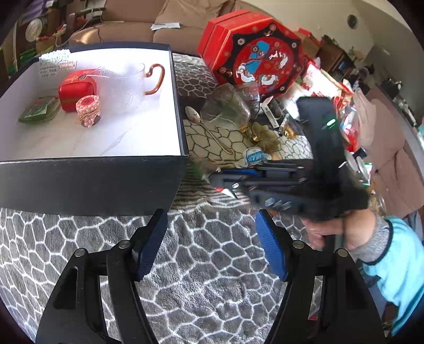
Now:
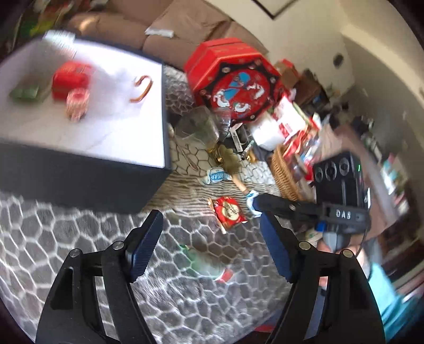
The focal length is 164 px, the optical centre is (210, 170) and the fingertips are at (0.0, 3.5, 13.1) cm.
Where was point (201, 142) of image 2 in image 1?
[231, 122]
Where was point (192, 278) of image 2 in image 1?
[233, 278]
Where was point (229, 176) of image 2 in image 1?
[269, 155]
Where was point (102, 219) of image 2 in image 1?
[128, 223]
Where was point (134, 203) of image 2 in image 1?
[158, 200]
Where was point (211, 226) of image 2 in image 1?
[253, 215]
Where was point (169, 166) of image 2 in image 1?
[185, 152]
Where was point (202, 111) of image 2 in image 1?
[225, 89]
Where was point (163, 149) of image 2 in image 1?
[178, 136]
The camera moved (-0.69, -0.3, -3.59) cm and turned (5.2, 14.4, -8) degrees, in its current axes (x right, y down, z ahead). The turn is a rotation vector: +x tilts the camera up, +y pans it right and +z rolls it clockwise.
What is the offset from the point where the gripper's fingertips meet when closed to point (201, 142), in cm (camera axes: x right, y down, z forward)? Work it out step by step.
In image 1: (231, 122)
Lens distortion: small
Corrected for the turn = (231, 122) rotated by (-5.2, -14.4, 8) degrees = (195, 138)
Parallax in x = 195 − 201 = -6 px, too small to triangulate
Depth ≈ 34.0 cm
Right of the camera ≈ -2.0 cm
Down from the camera ≈ -5.9 cm
Offset = (right, down, depth) − fingertips = (-2.0, -5.9, 34.0) − (0.0, 3.5, 13.1) = (-2.0, -9.4, 20.9) cm
Would the fingertips close on that exact spot? no
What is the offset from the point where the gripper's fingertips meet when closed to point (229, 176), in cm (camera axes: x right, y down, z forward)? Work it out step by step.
In image 1: (269, 155)
Lens distortion: small
Corrected for the turn = (269, 155) rotated by (-5.2, -14.4, 8) degrees = (226, 175)
Parallax in x = 226 − 229 = -3 px, too small to triangulate
Depth ≈ 36.3 cm
Right of the camera = (x − centre x) × depth ÷ focal length = (229 − 210) × 36.3 ÷ 164 = 4.2 cm
Down from the camera = (y − centre y) × depth ÷ focal length = (176 − 170) × 36.3 ÷ 164 = 1.3 cm
Offset = (right, down, depth) − fingertips = (4.2, 1.3, 36.3) − (0.0, 3.5, 13.1) = (4.2, -2.2, 23.2) cm
Would the fingertips close on that exact spot? no
